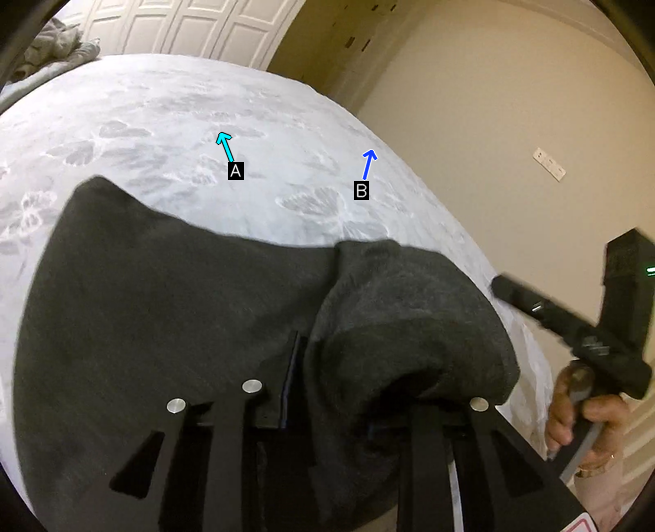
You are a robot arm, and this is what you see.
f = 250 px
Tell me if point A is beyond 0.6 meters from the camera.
Nope
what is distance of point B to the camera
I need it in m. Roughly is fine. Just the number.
0.59
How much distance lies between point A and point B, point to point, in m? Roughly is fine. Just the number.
0.40
